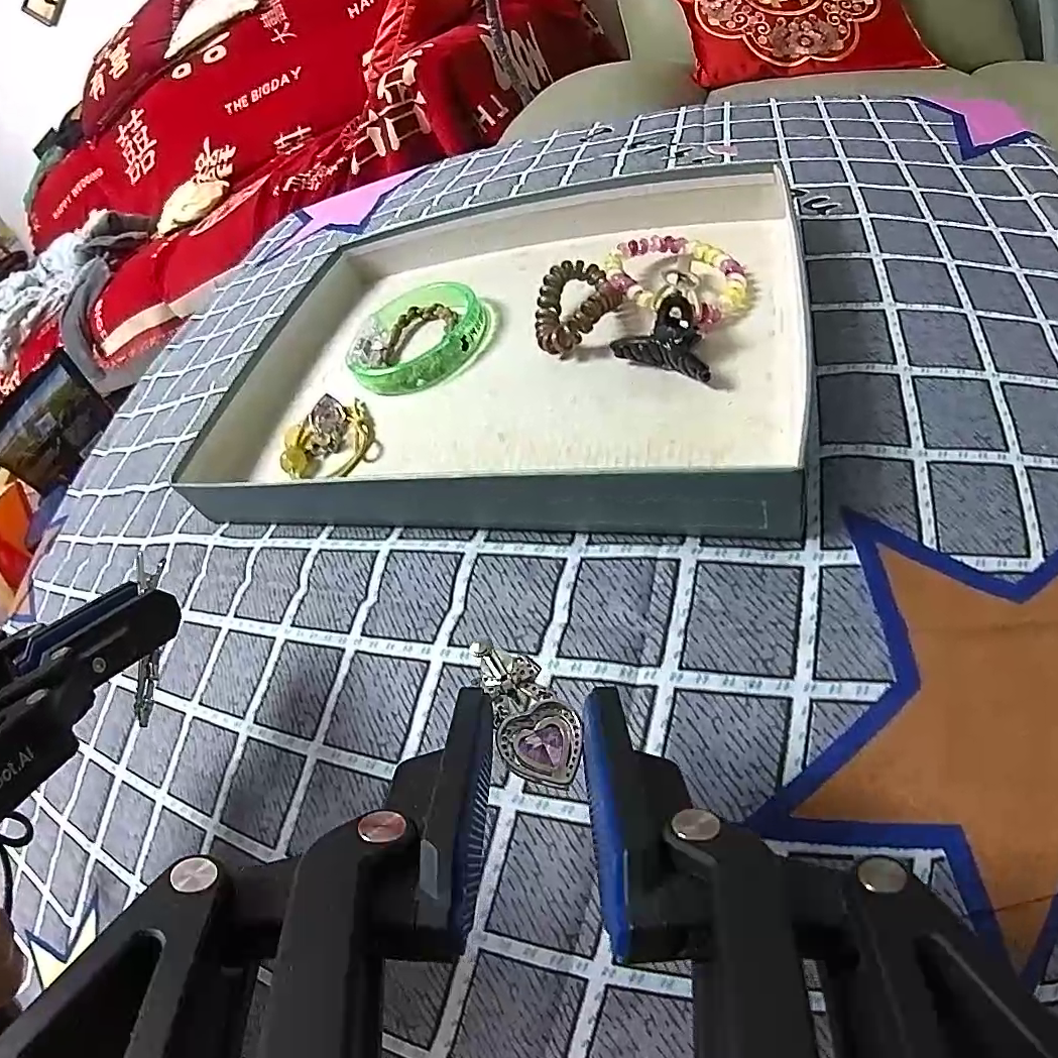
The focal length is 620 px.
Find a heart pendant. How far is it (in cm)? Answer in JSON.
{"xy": [541, 740], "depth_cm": 13.0}
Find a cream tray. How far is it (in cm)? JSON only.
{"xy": [530, 441], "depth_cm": 24.6}
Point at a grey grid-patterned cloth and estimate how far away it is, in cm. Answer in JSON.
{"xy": [1012, 376], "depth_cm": 18.5}
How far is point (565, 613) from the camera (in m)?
0.201
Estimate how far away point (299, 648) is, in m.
0.234
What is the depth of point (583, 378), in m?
0.255
